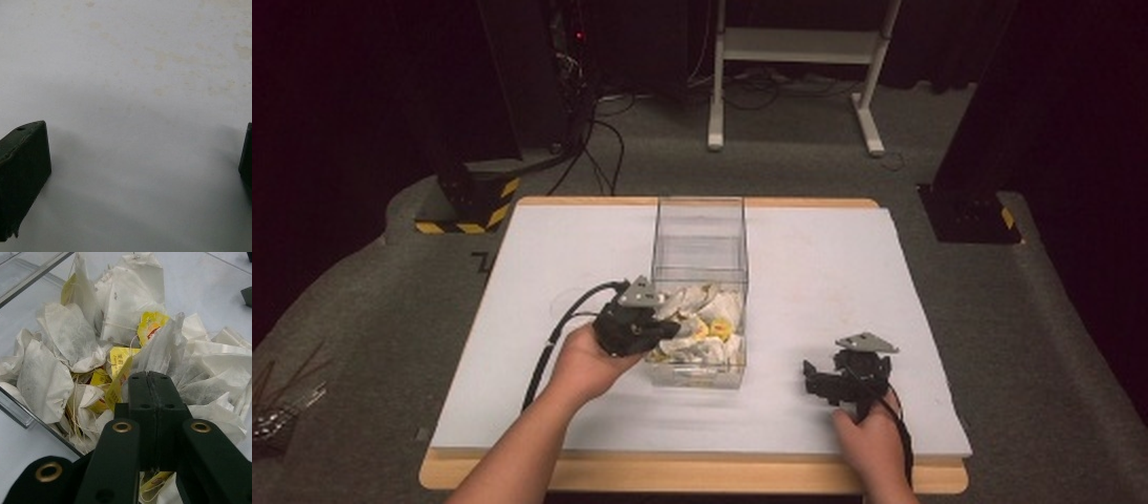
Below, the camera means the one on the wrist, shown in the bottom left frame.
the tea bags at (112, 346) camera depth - 0.16 m.
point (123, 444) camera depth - 0.06 m.
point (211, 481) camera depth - 0.05 m.
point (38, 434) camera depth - 0.19 m.
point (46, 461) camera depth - 0.06 m.
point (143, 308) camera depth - 0.17 m.
